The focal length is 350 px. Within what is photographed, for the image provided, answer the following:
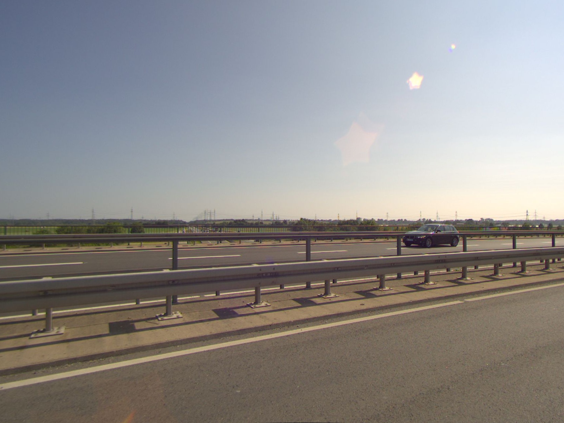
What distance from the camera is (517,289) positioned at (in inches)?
276

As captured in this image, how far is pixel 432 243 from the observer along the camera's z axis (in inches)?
870

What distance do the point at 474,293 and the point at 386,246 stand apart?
13403 millimetres

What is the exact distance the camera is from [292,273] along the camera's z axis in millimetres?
5434

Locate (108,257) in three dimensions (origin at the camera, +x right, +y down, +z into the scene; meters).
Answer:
(-6.44, 1.66, 13.44)

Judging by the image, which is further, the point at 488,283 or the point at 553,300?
the point at 488,283

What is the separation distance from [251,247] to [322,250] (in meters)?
3.79

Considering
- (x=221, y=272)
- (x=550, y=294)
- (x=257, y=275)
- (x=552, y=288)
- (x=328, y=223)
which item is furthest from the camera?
(x=328, y=223)

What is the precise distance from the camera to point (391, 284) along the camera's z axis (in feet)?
22.8

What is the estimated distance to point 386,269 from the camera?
629 cm

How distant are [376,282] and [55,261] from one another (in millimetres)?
11227

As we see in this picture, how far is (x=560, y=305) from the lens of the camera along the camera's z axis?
577 centimetres

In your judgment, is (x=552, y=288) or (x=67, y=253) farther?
(x=67, y=253)

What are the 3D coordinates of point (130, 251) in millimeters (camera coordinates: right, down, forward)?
(-6534, 1685, 15535)

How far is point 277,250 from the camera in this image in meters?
17.1

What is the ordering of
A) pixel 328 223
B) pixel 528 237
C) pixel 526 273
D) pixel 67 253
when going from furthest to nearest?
pixel 528 237, pixel 328 223, pixel 67 253, pixel 526 273

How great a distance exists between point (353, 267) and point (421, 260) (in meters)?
1.79

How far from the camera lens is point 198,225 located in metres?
20.7

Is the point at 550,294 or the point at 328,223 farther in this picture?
the point at 328,223

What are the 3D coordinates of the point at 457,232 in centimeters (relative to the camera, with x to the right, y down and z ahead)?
(468, 53, 892)

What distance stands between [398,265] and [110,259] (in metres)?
10.6

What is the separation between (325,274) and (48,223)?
54.2 ft

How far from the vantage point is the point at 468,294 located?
653cm
